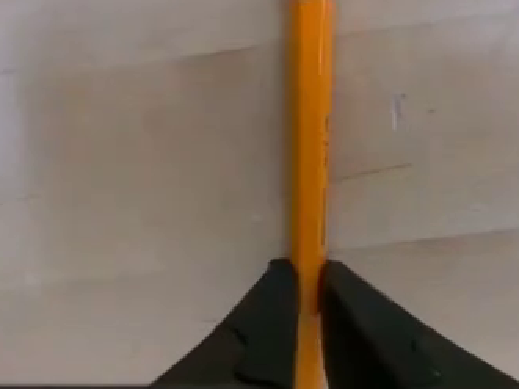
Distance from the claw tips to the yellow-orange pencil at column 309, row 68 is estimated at 4.6 centimetres.
